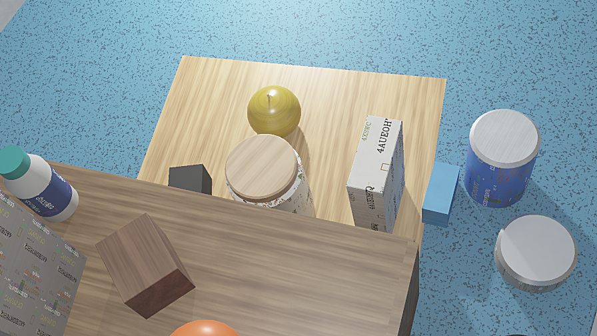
the box near (378, 175) observed depth: 655 mm
the block near (144, 267) distance from lens: 576 mm
the jar near (268, 175) to the block near (144, 267) dist: 192 mm
distance camera to the jar near (268, 175): 717 mm
the spot at pixel (449, 154) camera depth: 821 mm
camera depth of the can near (535, 253): 709 mm
distance the can near (535, 253) to the box near (378, 175): 204 mm
